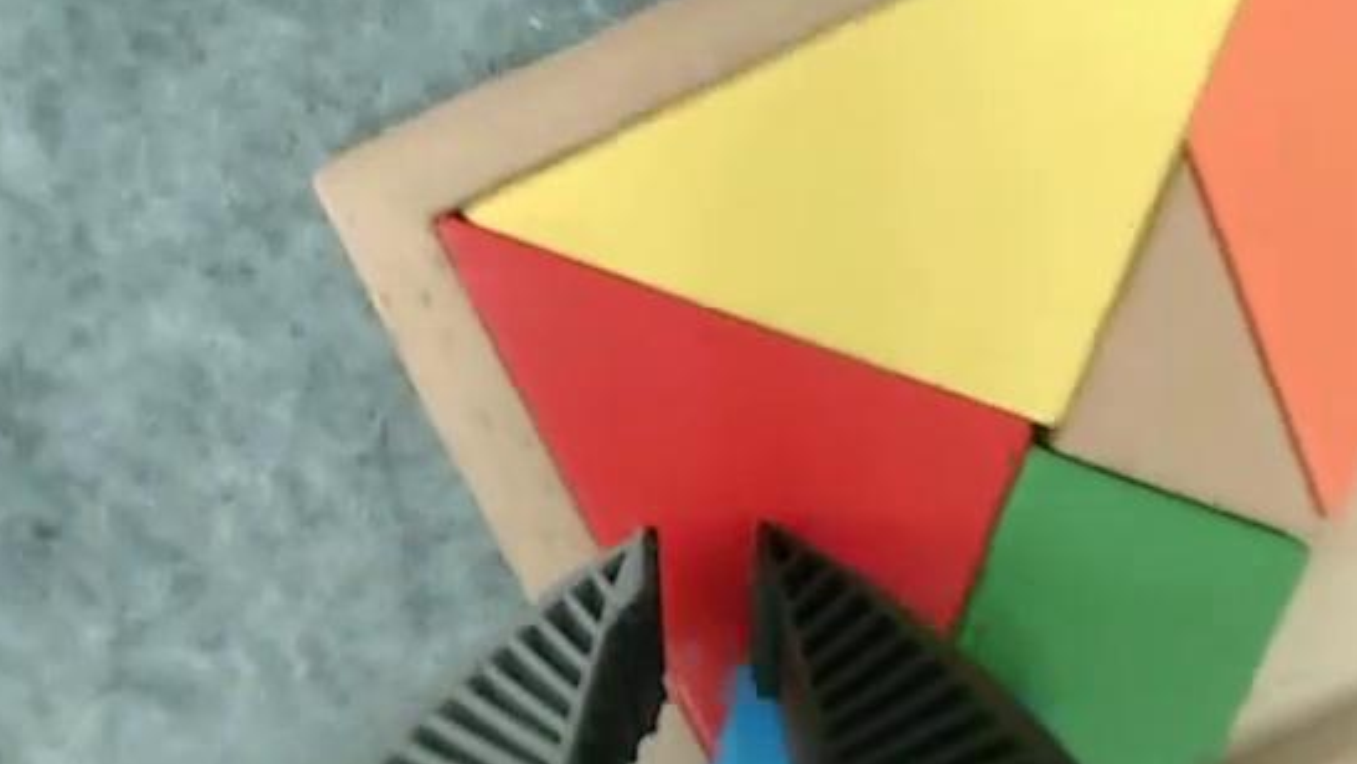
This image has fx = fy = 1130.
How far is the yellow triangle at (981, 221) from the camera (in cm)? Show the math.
Actual span ≈ 4.5 cm
Opposite edges: (880, 9), (1068, 405)
Span in the image = √((1068 - 880)² + (405 - 9)²) = 438 px
Depth = focal length · actual span / span in the image = 1130 · 4.5 / 438 = 11.6 cm
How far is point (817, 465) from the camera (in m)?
0.12
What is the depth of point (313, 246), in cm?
12.2
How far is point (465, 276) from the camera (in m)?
0.11
